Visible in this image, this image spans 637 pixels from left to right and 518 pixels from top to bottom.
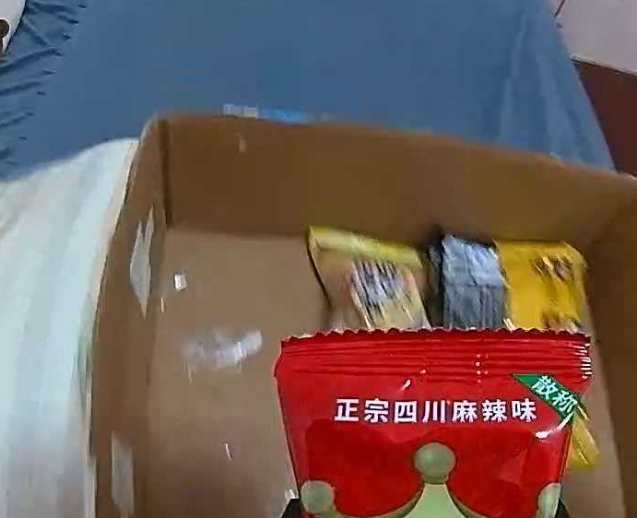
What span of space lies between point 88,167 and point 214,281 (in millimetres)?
157

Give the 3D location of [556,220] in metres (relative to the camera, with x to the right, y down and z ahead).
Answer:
(0.165, -0.031, 0.376)

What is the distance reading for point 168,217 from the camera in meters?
0.364

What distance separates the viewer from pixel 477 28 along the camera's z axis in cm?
108.0

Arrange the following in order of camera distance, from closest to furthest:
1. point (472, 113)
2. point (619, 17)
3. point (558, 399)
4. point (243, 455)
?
1. point (558, 399)
2. point (243, 455)
3. point (472, 113)
4. point (619, 17)

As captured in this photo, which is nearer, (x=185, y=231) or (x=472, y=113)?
(x=185, y=231)

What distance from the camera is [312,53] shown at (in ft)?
3.309

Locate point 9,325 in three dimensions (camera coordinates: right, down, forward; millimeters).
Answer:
(-202, 34, 328)

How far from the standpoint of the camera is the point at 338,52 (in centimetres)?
101.5

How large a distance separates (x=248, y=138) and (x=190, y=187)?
0.053 m

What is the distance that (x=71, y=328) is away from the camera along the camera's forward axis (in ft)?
1.092

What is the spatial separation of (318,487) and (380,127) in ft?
0.831

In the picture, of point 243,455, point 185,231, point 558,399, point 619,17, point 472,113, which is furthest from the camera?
point 619,17

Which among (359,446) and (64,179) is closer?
(359,446)

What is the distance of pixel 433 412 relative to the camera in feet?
0.301

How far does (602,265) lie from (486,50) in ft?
2.567

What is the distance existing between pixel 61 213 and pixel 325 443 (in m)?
0.354

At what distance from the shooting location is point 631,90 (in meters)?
1.781

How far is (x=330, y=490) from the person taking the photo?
0.307ft

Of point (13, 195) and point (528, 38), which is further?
point (528, 38)

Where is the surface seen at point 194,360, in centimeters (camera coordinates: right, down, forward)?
(-7.6, 5.9, 33.6)

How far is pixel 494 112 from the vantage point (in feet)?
3.126

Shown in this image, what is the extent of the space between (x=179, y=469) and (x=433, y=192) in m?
0.228
